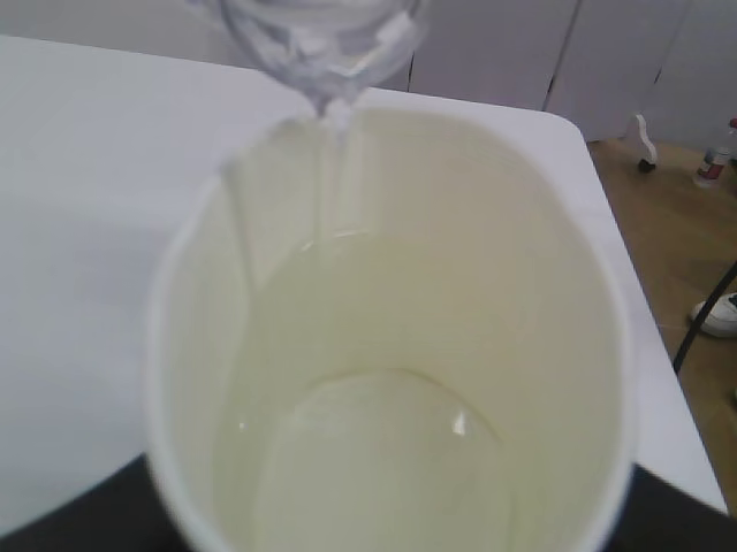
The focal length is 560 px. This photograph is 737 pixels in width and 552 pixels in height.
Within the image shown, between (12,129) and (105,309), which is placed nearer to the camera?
(105,309)

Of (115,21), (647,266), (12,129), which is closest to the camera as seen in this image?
(12,129)

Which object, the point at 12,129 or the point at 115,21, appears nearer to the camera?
the point at 12,129

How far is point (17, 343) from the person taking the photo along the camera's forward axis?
0.785 feet

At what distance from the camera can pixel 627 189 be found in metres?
1.559

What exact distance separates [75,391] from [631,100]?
1.649 metres

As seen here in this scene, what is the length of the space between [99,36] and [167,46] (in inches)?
8.53

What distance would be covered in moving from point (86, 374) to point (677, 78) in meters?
1.695

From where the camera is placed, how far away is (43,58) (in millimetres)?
444

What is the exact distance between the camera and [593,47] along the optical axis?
144.1cm

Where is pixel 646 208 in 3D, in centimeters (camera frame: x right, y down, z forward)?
(72.9, -12.7, 149.9)

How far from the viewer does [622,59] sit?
1.475 metres

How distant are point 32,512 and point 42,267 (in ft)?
0.411

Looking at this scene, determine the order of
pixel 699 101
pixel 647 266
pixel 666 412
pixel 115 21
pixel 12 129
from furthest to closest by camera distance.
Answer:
pixel 699 101
pixel 647 266
pixel 115 21
pixel 12 129
pixel 666 412

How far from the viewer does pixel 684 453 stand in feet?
0.756

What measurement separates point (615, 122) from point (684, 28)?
0.279m

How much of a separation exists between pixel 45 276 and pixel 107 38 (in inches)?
26.73

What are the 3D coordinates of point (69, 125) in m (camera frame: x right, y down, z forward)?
(-0.195, -0.086, 0.373)

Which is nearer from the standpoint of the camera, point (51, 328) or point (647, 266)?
point (51, 328)

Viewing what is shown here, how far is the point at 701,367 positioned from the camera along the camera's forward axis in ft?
3.671

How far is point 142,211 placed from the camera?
0.314 m

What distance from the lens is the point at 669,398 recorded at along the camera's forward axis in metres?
0.251

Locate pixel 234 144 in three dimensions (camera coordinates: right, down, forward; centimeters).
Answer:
(-8.9, -7.5, 37.7)
